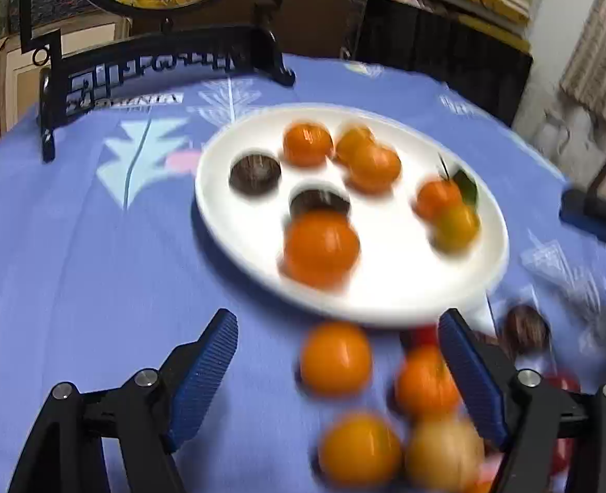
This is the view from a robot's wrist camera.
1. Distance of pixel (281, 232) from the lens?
about 22.9 centimetres
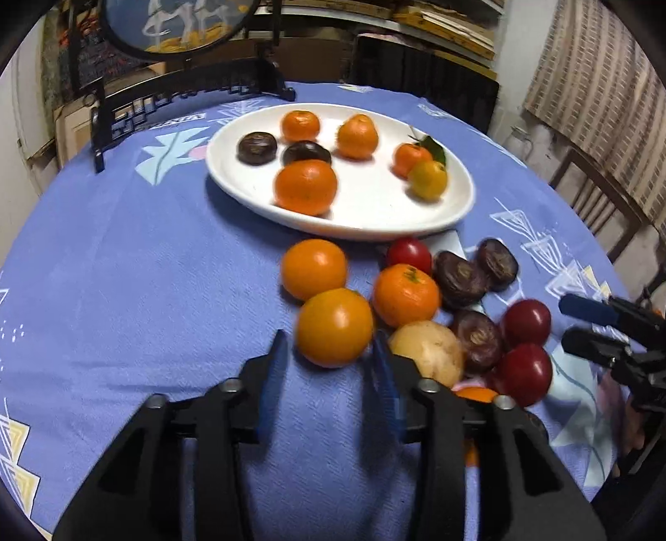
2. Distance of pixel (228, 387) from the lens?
about 7.5 centimetres
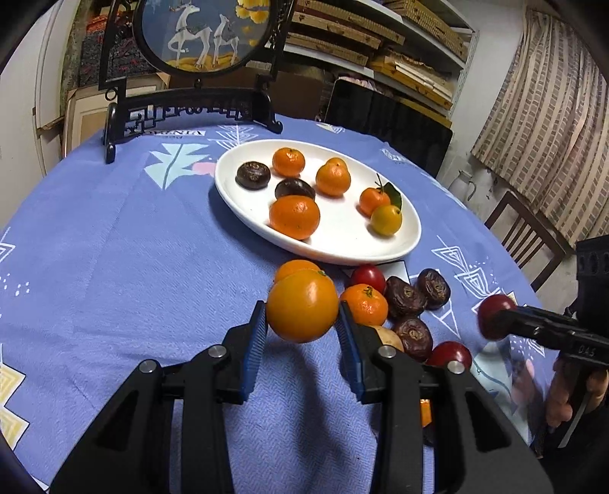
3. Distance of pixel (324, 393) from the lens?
about 12.9 centimetres
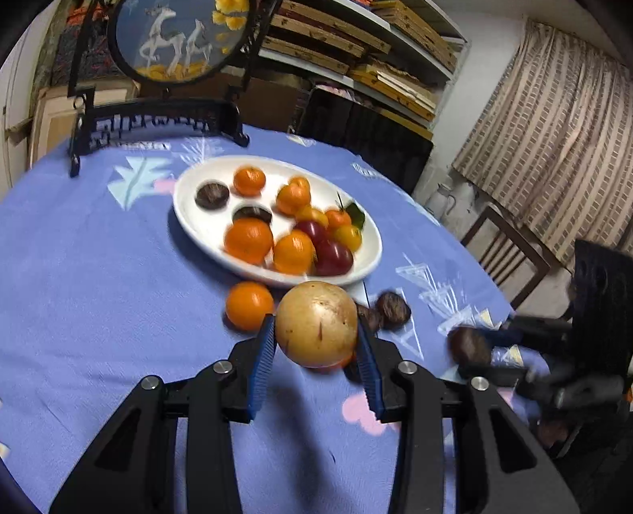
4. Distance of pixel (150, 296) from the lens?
about 16.4 centimetres
